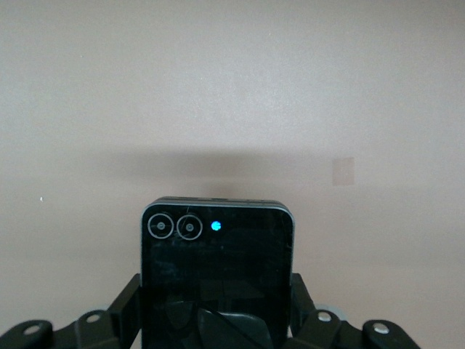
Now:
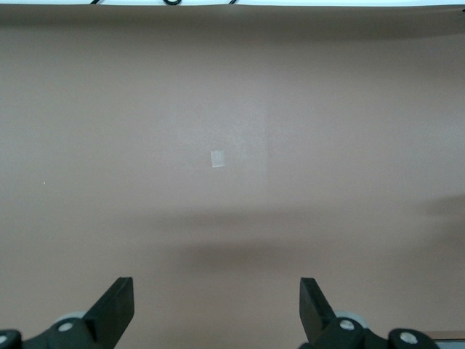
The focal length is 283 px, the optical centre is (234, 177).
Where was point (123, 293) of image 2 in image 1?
on the gripper
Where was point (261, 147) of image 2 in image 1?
[421, 156]
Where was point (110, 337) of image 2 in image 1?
on the gripper
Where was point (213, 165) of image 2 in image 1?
[338, 183]
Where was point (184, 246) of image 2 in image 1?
hidden
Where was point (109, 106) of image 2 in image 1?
[154, 67]
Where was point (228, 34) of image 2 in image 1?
out of view
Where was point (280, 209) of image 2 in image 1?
[437, 260]
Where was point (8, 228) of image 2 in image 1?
out of view
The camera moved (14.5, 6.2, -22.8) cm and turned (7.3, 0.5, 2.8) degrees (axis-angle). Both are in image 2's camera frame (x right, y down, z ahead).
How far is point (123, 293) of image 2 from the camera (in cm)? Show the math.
Match in image 1: it moves with the camera, so can't triangulate
Estimated depth ≈ 13.7 cm
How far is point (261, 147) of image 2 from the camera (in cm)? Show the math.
Match in image 1: (421, 156)
Lens distortion: small
Without the rotation = (421, 156) rotated by (-7.3, -0.5, -2.8) degrees = (416, 183)
Disparity in x = 416 - 261 = 155 px
Pixels from centre = 416 - 234 = 182 px
Depth = (focal length × move right - pixels from centre × move ahead) / disparity = (283 × 14.5 - 182 × (-22.8)) / 155 = (4103.5 - (-4149.6)) / 155 = 8253.1 / 155 = 53.2 cm
